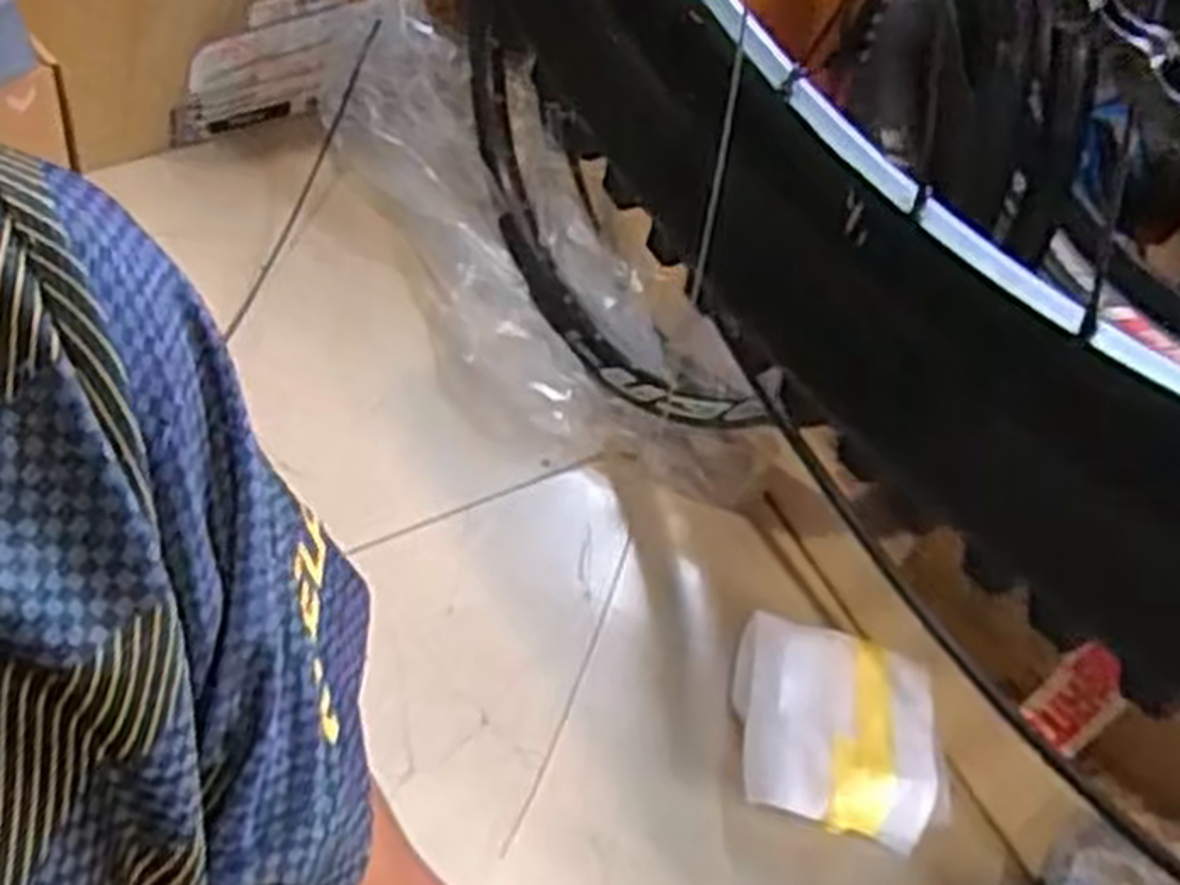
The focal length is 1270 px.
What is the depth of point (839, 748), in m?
0.89
